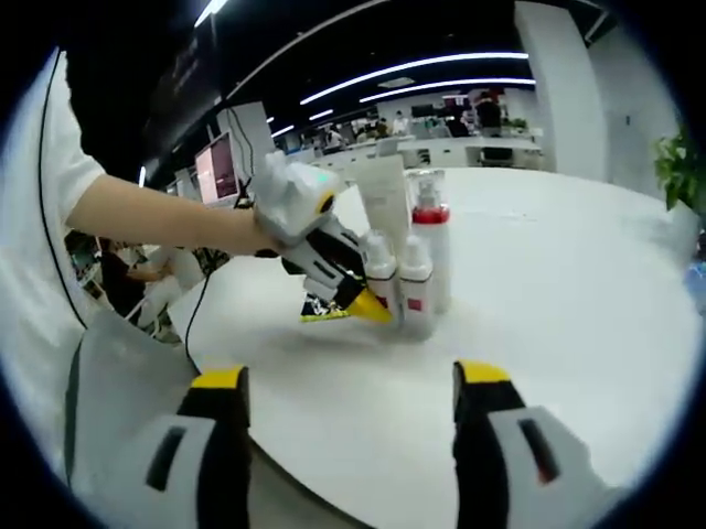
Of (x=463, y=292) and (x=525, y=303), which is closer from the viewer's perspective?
(x=525, y=303)

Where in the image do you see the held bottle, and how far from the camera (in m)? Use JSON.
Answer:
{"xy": [378, 268], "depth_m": 0.219}

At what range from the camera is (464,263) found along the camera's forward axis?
13.25 inches

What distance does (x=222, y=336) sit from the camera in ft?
1.076

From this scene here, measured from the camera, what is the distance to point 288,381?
233 millimetres

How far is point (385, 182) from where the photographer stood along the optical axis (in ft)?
0.749

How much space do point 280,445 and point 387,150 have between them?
6.954 ft

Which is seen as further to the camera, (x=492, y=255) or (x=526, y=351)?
(x=492, y=255)

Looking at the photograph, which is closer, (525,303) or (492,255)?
(525,303)

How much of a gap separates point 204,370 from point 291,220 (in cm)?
26.3

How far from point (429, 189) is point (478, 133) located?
13.250ft

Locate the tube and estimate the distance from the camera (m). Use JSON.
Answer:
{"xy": [386, 198], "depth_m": 0.237}

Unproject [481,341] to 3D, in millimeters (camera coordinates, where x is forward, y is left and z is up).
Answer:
(213, -142, -85)

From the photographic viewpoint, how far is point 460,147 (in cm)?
185.2

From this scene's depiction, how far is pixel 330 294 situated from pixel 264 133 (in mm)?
5192

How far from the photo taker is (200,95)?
0.405 m

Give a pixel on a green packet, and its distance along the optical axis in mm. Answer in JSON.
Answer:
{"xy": [320, 312], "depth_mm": 325}

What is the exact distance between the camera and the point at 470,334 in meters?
0.226

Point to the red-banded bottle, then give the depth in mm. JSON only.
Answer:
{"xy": [431, 248], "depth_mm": 224}

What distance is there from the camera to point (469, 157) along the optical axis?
1961 mm

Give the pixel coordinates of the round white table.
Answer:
(552, 298)

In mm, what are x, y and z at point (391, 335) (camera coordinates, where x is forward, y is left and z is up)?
(259, -47, -85)
